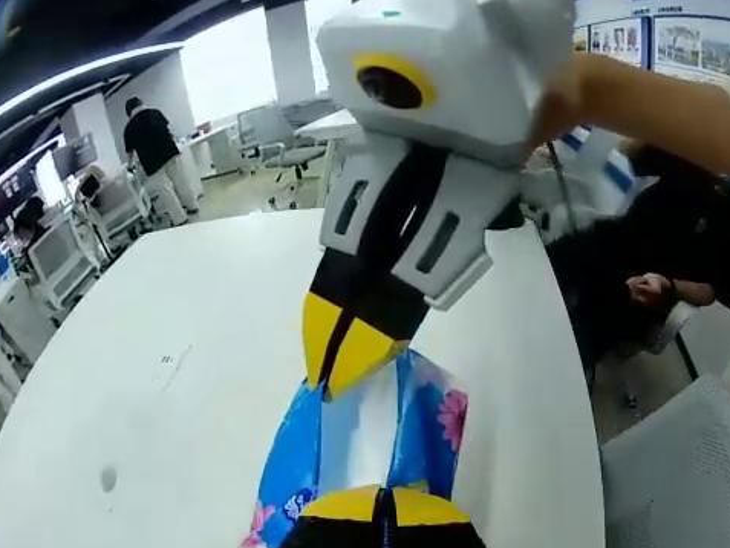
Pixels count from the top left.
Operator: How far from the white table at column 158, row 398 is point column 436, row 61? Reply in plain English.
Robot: Straight-line distance, point column 436, row 61 to the white table at column 158, row 398: 0.490 meters.
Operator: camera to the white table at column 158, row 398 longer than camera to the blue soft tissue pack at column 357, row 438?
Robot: Yes
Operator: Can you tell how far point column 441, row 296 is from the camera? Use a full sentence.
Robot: The range from the camera to point column 441, row 296 is 0.122 meters.
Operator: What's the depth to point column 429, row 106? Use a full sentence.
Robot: Seen from the camera, point column 429, row 106 lies at a depth of 0.092 meters.
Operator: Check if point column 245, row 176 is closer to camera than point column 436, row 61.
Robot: No
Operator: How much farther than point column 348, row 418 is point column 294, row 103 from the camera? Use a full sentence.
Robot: From the camera, point column 294, row 103 is more distant than point column 348, row 418 by 3.584 meters.
